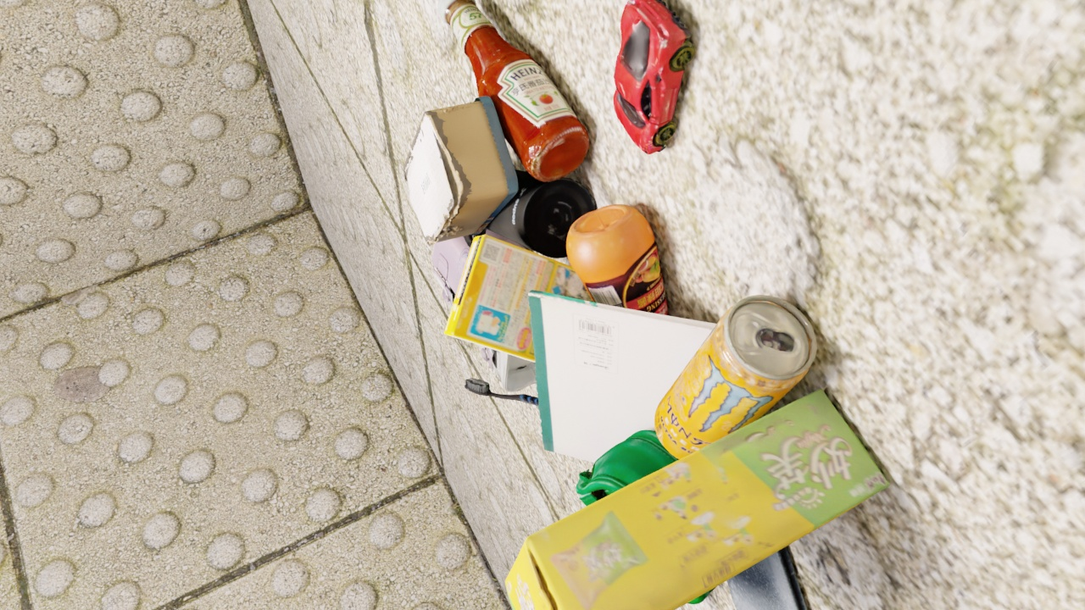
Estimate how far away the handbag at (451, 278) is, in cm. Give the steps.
Edges: (446, 240), (519, 391)
Physical size ~ 19.6 cm
Size in pixels = sqrt((519 - 446)**2 + (391 - 240)**2) = 168 px
Focal length ~ 780 px
Depth = focal length * physical size / size in pixels = 780 * 19.6 / 168 = 91.0 cm
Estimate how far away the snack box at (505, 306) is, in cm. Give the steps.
Edges: (466, 258), (591, 299)
Physical size ~ 11.0 cm
Size in pixels = sqrt((591 - 466)**2 + (299 - 258)**2) = 132 px
Depth = focal length * physical size / size in pixels = 780 * 11.0 / 132 = 65.0 cm
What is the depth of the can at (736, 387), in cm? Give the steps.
Edges: (797, 308), (669, 453)
Physical size ~ 12.6 cm
Size in pixels = sqrt((797 - 669)**2 + (453 - 308)**2) = 193 px
Depth = focal length * physical size / size in pixels = 780 * 12.6 / 193 = 50.9 cm
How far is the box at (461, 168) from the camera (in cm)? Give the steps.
Edges: (442, 108), (473, 234)
Physical size ~ 11.3 cm
Size in pixels = sqrt((473 - 442)**2 + (234 - 108)**2) = 130 px
Depth = focal length * physical size / size in pixels = 780 * 11.3 / 130 = 67.8 cm
